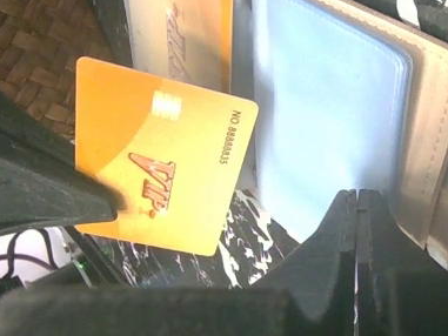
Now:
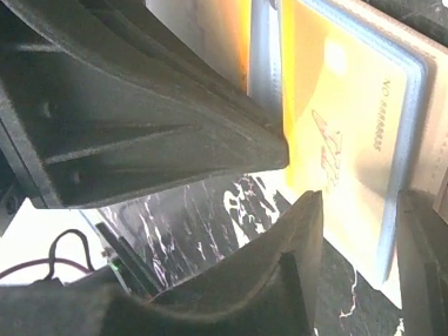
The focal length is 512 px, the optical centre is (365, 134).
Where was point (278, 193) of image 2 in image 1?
[272, 220]
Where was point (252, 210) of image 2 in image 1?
[241, 235]
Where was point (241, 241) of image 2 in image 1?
[226, 261]
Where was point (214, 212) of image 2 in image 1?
hidden
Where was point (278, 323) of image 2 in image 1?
on the gripper
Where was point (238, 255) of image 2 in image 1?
on the gripper
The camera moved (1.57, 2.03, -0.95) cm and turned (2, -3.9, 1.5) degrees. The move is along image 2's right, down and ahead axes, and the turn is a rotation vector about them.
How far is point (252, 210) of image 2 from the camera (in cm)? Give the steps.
Same point in image 1: (241, 235)
Lens distortion: small
With the camera's turn undone = (241, 235) rotated by (-2, 3.9, -1.5) degrees = (279, 255)
Shift in y = 255 − 210 = 45 px
Pixels from centre = 255 − 134 = 121 px
Depth = (focal length × move down − pixels from centre × move ahead) ÷ shift = (512 × 2.03 − 121 × (-0.95)) ÷ 45 = (1039.36 − (-114.95)) ÷ 45 = 1154.31 ÷ 45 = 25.7 cm
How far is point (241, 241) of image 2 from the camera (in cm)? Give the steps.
Same point in image 1: (226, 261)
Lens distortion: small
With the camera's turn undone = (226, 261) rotated by (-2, 3.9, -1.5) degrees = (265, 281)
Shift in y = 281 − 241 = 40 px
Pixels from centre = 281 − 134 = 147 px
Depth = (focal length × move down − pixels from centre × move ahead) ÷ shift = (512 × 2.03 − 147 × (-0.95)) ÷ 40 = (1039.36 − (-139.65)) ÷ 40 = 1179.01 ÷ 40 = 29.5 cm
